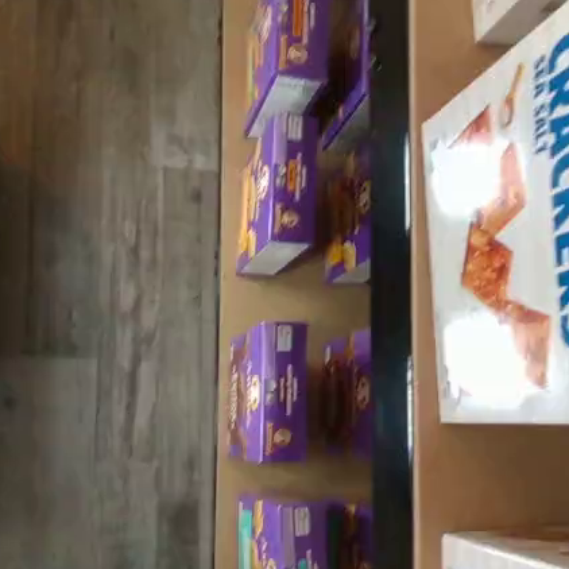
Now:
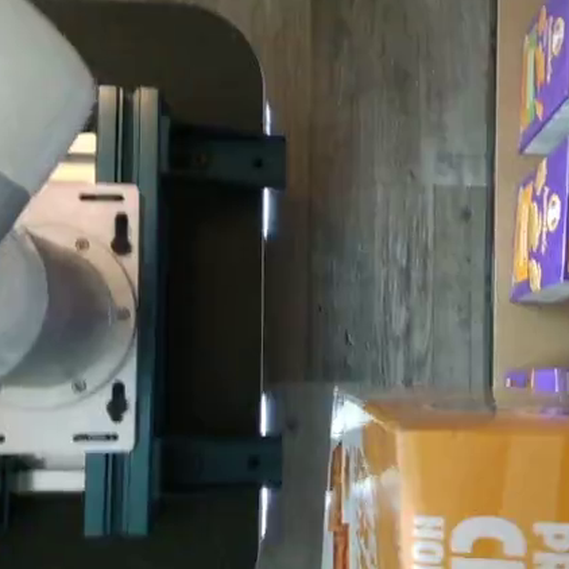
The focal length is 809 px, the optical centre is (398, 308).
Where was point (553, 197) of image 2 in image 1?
[264, 168]
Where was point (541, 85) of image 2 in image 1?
[257, 70]
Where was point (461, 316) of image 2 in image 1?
[192, 292]
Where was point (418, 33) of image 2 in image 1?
[148, 21]
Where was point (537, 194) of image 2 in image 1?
[253, 169]
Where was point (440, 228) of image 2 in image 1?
[170, 208]
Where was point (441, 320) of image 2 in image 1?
[171, 296]
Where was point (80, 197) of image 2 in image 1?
out of view
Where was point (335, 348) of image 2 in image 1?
[57, 323]
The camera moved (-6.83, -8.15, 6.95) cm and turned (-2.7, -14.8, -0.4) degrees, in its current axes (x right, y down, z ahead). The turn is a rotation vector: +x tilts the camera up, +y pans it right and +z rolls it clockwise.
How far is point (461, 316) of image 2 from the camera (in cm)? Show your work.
Match in image 1: (192, 292)
Lens distortion: small
Corrected for the turn = (192, 292) rotated by (2.7, 14.8, 0.4) degrees = (405, 254)
Shift in y = 254 − 316 = -62 px
Pixels from centre = 254 − 308 = -54 px
Depth = (focal length × move down − pixels from centre × move ahead) / shift = (809 × (-8.15) − (-54) × 6.95) / (-62) = (-6593.35 − (-375.3)) / (-62) = -6218.05 / (-62) = 100.3 cm
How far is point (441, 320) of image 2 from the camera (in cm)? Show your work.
Match in image 1: (171, 296)
Lens distortion: small
Corrected for the turn = (171, 296) rotated by (2.7, 14.8, 0.4) degrees = (386, 258)
Shift in y = 258 − 320 = -62 px
Pixels from centre = 258 − 308 = -50 px
Depth = (focal length × move down − pixels from centre × move ahead) / shift = (809 × (-8.15) − (-50) × 6.95) / (-62) = (-6593.35 − (-347.5)) / (-62) = -6245.85 / (-62) = 100.7 cm
